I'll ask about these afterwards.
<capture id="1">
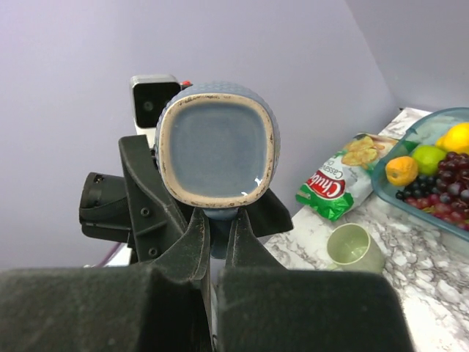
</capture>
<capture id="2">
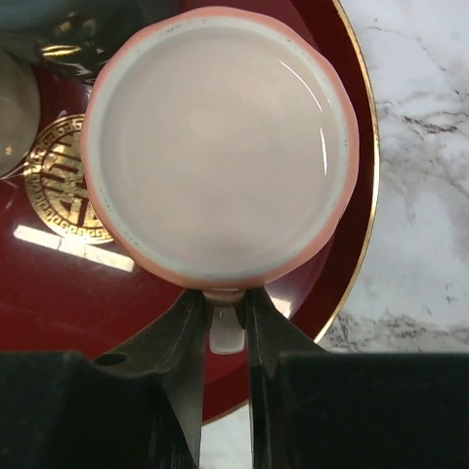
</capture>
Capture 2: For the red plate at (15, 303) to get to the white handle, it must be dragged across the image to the right.
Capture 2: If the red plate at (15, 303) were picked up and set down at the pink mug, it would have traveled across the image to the right.
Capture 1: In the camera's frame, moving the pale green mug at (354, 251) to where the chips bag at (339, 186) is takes 0.02 m to the left, 0.14 m up and 0.04 m forward.
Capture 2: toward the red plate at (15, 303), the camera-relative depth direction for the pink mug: farther
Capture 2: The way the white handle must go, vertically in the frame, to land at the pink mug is up.
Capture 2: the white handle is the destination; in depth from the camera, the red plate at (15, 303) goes closer
